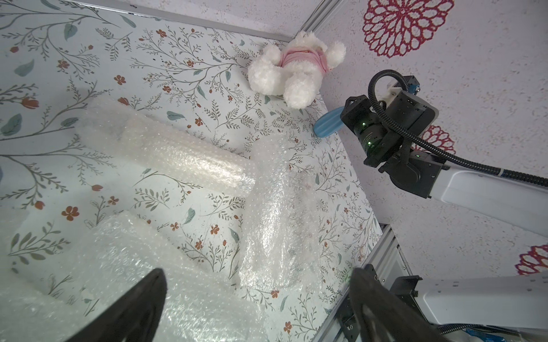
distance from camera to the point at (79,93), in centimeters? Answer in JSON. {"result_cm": 28.7}
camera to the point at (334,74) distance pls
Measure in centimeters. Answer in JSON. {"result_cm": 72.2}
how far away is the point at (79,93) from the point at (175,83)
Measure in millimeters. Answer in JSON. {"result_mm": 146}
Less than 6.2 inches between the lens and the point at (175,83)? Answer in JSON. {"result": false}
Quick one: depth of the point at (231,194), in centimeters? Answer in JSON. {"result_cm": 34.2}
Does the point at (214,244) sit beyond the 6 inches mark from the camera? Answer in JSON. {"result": true}
